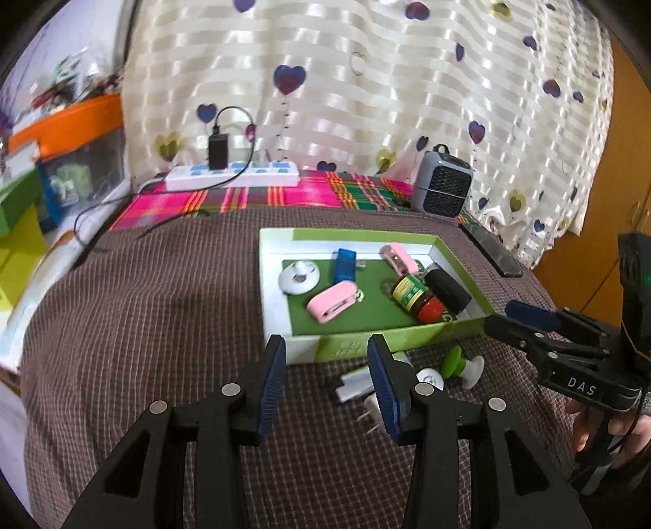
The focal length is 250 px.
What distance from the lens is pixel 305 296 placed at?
0.246 m

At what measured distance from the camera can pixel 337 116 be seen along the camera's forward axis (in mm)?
442

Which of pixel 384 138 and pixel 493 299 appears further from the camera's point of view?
pixel 384 138

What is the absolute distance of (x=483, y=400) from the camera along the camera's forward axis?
0.607ft

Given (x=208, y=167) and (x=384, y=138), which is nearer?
(x=208, y=167)

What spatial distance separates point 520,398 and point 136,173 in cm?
72.0

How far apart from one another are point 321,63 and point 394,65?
0.160 metres

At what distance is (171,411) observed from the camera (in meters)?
0.061

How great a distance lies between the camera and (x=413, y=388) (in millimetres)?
73

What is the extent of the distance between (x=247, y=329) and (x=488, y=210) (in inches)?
31.62

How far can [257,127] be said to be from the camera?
17.03 inches

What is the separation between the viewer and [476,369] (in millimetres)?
182

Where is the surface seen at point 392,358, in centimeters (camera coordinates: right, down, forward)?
(2.6, 3.2, 9.1)

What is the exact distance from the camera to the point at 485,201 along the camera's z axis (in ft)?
2.103

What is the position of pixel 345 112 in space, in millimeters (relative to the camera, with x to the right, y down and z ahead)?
(43, -339, 437)

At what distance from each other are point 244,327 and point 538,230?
1.005m

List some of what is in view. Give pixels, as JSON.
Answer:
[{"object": "white plug", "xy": [372, 407]}]

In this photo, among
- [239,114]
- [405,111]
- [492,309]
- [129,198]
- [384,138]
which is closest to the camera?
[492,309]
